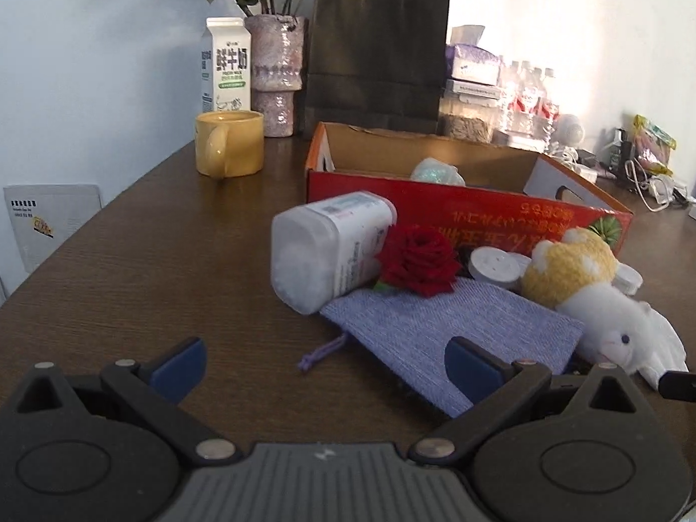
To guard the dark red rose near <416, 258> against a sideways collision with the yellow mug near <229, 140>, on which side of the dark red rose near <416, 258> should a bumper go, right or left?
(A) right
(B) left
B

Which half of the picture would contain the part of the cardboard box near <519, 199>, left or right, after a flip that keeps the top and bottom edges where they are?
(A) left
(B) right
A

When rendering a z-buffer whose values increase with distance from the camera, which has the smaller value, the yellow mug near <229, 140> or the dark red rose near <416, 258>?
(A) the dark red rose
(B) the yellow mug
A

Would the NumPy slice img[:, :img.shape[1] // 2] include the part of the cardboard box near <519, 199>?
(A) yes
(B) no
B

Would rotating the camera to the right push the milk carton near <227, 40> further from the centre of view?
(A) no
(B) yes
B

